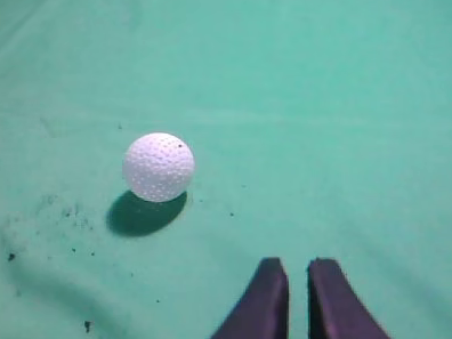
The span of the ball seen at <156, 161> from edge to edge is 4cm.
Relative to the camera, the ball seen at <156, 161> sits at a depth of 31cm.
